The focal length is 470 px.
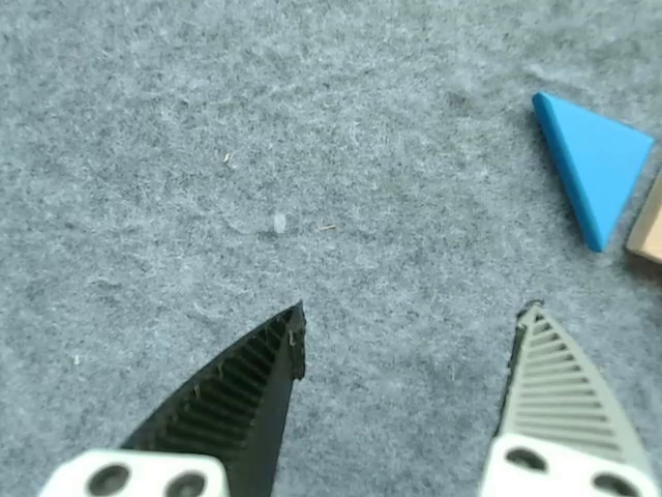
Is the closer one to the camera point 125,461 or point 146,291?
point 125,461

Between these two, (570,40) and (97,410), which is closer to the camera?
(570,40)

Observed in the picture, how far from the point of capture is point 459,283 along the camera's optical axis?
14.2 centimetres

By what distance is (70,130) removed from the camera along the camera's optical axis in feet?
0.485

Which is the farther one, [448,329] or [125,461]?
[448,329]

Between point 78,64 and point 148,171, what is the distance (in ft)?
0.129

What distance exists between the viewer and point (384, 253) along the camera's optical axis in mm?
143

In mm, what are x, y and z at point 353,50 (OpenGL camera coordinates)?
(7, 59, -139)

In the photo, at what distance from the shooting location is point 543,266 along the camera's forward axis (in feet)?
0.460

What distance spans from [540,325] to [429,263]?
0.141 feet

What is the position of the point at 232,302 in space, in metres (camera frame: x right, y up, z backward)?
(-0.031, -0.017, -0.148)

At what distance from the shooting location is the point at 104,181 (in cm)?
14.8

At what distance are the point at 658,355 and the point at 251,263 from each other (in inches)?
4.96

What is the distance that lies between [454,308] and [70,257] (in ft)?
0.403

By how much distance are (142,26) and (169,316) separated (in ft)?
0.295

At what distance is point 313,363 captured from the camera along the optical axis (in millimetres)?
148

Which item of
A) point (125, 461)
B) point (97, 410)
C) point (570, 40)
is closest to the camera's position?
point (125, 461)

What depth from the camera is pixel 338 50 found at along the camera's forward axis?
13.9 centimetres

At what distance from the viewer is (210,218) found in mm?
147

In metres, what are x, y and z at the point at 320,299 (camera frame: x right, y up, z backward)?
(-0.003, -0.016, -0.146)

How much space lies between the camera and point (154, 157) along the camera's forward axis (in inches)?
5.76

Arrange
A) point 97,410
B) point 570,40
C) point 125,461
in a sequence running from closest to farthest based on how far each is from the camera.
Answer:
point 125,461 < point 570,40 < point 97,410

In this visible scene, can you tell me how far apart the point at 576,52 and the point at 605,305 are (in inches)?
2.92
